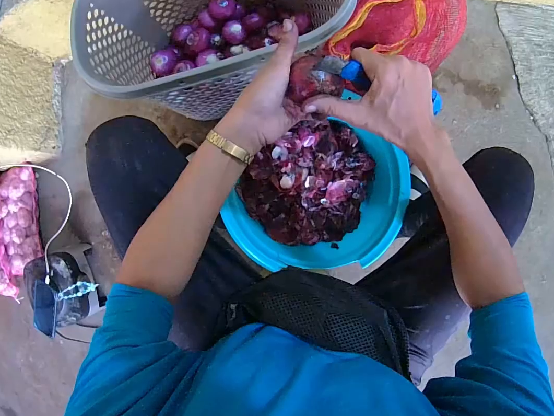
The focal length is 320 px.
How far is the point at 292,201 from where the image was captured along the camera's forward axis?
2.319 ft

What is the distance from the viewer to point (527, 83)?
0.761m

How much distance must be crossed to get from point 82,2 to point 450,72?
920mm

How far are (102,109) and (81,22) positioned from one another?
46.6cm

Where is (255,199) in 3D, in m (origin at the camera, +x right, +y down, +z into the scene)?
(-0.048, -0.019, 0.702)

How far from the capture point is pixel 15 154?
626 mm

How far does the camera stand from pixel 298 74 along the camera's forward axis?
0.304 metres

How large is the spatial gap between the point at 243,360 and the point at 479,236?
0.265 m

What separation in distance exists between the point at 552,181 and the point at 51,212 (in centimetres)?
161.7

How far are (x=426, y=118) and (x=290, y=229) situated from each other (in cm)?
47.8

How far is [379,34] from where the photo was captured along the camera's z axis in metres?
0.599

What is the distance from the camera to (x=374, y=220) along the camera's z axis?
703mm

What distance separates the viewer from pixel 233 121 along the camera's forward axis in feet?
1.011

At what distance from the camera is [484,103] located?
2.556 ft

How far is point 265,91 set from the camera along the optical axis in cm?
30.2

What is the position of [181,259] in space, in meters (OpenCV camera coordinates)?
(-0.098, 0.053, 0.318)

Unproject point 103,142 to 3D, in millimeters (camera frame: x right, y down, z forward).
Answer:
(-197, -77, 325)
